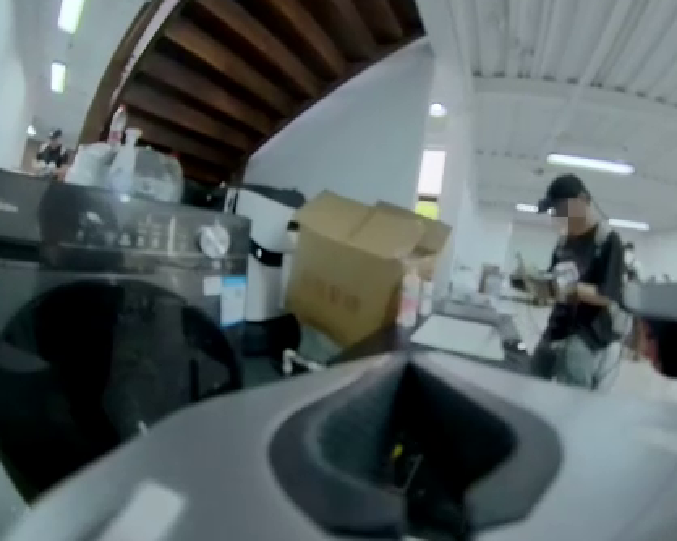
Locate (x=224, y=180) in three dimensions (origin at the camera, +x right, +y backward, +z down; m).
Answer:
(-1.212, -2.413, -0.883)

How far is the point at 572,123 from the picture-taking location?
5.393ft

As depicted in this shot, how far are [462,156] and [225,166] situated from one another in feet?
7.712

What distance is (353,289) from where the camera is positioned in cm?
97.1

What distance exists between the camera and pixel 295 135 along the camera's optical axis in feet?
6.500

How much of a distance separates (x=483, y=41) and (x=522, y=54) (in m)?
0.359

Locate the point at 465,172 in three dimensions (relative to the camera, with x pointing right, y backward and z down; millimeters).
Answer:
(1281, -2128, -1008)

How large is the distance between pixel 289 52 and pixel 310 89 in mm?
338

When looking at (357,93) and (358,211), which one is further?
(357,93)

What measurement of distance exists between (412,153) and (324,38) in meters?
1.043

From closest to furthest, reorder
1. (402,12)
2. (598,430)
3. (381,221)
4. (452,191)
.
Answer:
(598,430) < (381,221) < (402,12) < (452,191)

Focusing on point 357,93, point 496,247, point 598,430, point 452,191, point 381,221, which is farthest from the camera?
point 496,247

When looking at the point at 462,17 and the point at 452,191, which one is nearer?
the point at 462,17

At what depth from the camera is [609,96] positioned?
3.046 feet

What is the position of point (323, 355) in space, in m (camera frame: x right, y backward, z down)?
(-0.099, -1.427, 0.491)

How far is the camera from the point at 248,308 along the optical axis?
146.7 cm

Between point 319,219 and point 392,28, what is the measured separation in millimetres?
1528

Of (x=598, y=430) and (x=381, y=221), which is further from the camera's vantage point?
(x=381, y=221)

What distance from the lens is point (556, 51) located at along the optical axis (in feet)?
2.992

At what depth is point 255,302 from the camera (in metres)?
1.457

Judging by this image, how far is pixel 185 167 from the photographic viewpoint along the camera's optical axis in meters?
2.061

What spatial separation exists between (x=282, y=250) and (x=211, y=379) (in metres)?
1.029

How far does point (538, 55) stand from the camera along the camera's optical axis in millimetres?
1049
